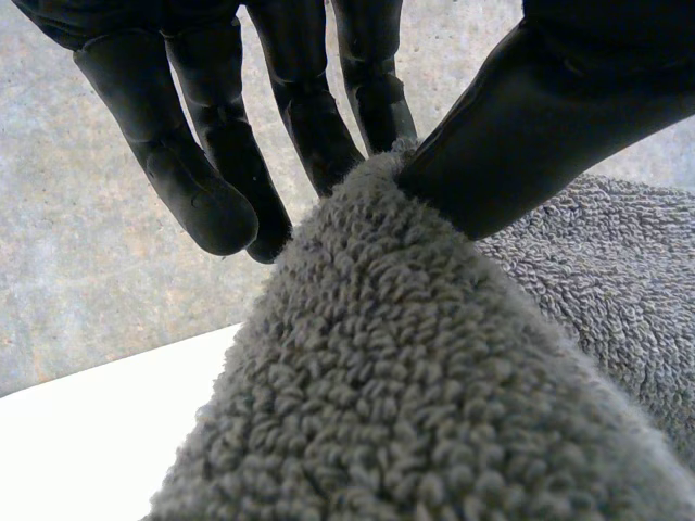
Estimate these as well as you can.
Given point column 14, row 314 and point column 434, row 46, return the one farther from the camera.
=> Farther: point column 434, row 46
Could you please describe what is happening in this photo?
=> A black robotic hand is pinching a grey, looped-pile towel between its thumb and fingers. Beneath it is a bright white surface, and a mottled grey, concrete-like surface fills the background.
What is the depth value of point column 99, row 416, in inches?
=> It's roughly 17.5 inches from the lens.
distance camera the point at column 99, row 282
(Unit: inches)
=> Depth: 22.4 inches.
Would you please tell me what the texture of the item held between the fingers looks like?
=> It is covered in small, fuzzy raised loops.
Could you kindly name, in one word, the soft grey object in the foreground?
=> Towel
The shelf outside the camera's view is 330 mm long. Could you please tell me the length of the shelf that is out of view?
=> 330 mm
